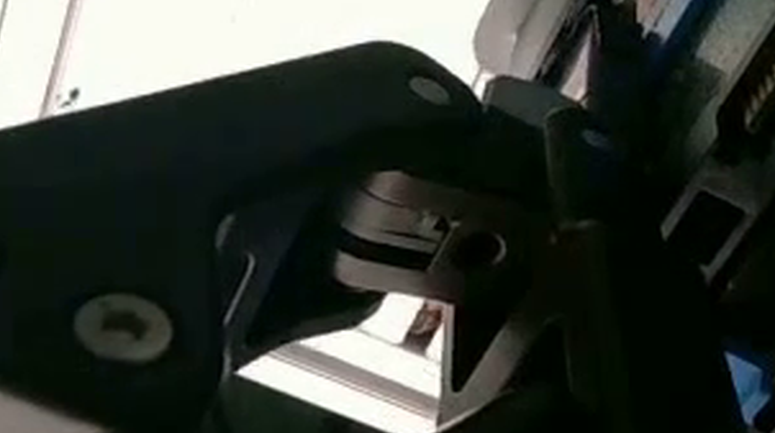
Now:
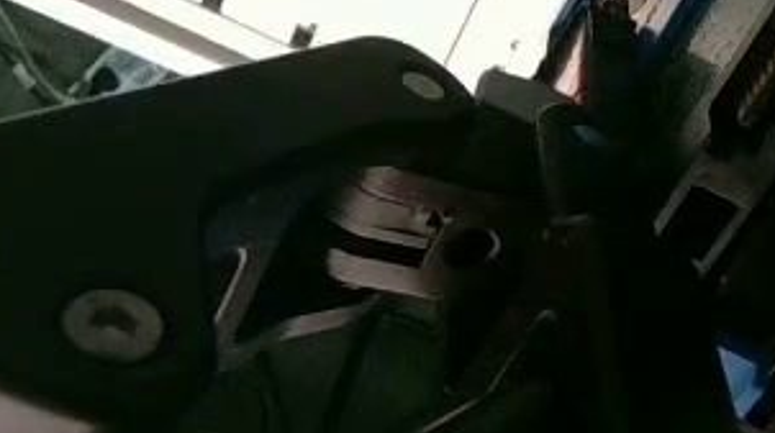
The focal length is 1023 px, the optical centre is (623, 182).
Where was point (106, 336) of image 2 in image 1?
on the gripper
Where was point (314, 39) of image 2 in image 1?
hidden
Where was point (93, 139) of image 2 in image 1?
on the gripper
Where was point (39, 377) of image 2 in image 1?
on the gripper
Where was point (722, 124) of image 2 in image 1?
moved
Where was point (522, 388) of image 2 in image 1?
on the gripper
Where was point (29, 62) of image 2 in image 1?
out of view
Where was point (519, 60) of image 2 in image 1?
hidden
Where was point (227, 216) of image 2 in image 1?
on the gripper
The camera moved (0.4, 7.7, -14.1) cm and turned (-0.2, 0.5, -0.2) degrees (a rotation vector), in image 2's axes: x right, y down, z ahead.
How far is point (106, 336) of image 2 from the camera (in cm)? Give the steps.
In image 1: it moves with the camera, so can't triangulate
Depth ≈ 6.8 cm
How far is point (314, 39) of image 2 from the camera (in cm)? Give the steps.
In image 1: hidden, so can't triangulate
Depth ≈ 44.5 cm
